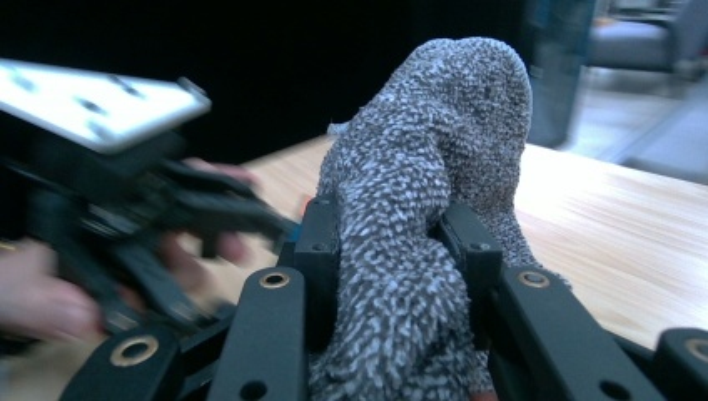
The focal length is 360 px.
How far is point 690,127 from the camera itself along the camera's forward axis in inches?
72.41

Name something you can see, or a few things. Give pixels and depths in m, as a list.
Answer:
- grey fuzzy cloth (421, 208): 0.086 m

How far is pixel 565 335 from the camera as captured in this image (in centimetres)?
5.8

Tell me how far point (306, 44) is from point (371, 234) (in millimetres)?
945

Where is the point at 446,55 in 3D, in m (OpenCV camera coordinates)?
(0.032, -0.049, 0.123)

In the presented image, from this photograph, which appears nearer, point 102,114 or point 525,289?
point 525,289

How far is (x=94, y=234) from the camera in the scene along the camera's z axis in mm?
162

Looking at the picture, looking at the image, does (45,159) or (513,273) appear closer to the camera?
(513,273)

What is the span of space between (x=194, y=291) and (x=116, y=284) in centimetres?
7.6

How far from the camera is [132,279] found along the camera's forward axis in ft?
0.533

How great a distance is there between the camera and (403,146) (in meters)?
0.095

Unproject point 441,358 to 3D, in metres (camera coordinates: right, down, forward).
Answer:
(0.017, 0.030, 0.070)

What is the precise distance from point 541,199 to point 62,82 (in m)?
0.402

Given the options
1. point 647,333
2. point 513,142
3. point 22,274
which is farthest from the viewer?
point 647,333

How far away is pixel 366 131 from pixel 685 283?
1.002ft

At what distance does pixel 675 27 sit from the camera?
227.8cm

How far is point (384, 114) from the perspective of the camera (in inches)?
4.18

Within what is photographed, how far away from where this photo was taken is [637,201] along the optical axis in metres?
0.365
